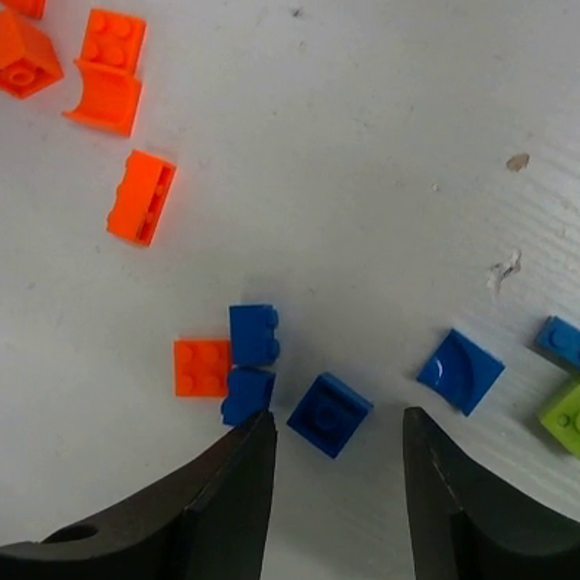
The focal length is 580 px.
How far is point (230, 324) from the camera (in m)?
0.153
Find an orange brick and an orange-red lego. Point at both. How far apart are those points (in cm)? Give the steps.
Orange brick: pixel (201, 361), depth ≈ 16.0 cm
Orange-red lego: pixel (142, 189), depth ≈ 15.6 cm
Offset across the image ≈ 4.9 cm
Depth offset = 16.0 − 15.6 = 0.4 cm
Distance = √(offset across the image² + depth offset²) = √(4.9² + 0.4²) = 4.9 cm
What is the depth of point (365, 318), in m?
0.154
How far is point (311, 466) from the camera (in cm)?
15.9
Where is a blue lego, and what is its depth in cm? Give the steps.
Location: (462, 371)
Edge pixels: (434, 353), (487, 391)
Apparent size = √((487 − 434)² + (391 − 353)²) = 65 px
Physical size ≈ 1.6 cm
Distance from the camera = focal length × physical size / apparent size = 580 × 1.6 / 65 = 14.3 cm
